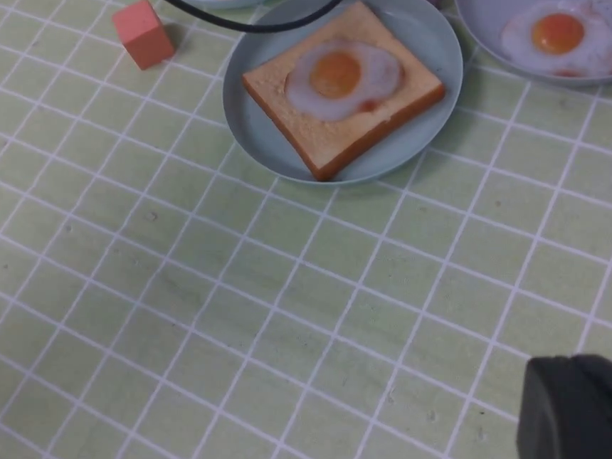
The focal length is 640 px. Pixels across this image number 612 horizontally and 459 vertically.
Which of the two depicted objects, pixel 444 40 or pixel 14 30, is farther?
pixel 14 30

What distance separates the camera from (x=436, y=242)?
45.1 centimetres

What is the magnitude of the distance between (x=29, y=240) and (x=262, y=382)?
0.771 ft

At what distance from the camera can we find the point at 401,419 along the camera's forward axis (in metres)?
0.41

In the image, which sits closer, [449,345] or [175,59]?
[449,345]

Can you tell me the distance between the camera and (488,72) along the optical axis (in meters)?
0.50

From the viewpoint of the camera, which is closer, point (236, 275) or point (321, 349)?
point (321, 349)

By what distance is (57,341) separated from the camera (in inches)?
19.01

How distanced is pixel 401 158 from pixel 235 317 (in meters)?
0.17

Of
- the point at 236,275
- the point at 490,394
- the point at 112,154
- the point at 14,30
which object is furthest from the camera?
the point at 14,30

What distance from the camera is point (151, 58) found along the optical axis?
569 millimetres

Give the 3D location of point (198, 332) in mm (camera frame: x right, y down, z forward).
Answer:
(-77, 74, 461)

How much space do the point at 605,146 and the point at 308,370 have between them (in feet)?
0.85

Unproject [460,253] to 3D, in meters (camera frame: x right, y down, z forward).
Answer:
(0.107, 0.017, 0.444)

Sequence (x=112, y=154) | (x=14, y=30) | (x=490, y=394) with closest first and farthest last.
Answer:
(x=490, y=394) → (x=112, y=154) → (x=14, y=30)

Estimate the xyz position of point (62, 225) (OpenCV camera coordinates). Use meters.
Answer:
(-0.197, -0.003, 0.526)

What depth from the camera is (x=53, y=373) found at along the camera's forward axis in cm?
47.3

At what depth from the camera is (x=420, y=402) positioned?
1.338 ft

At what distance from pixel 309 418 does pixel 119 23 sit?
365 mm

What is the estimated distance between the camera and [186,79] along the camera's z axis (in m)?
0.56

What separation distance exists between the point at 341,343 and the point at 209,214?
14.8cm

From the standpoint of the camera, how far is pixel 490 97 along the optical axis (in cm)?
49.0

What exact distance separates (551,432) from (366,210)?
38.6 centimetres
